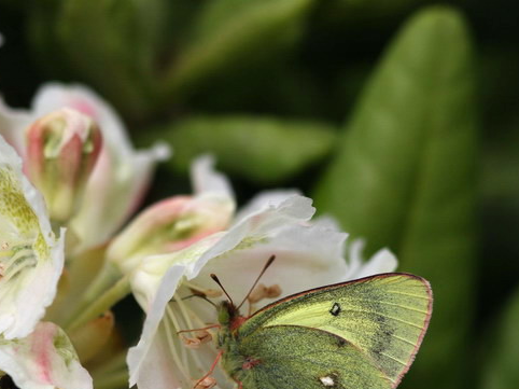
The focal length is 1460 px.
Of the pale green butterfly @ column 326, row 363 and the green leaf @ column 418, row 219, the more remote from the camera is the green leaf.
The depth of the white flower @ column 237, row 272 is 182 mm.
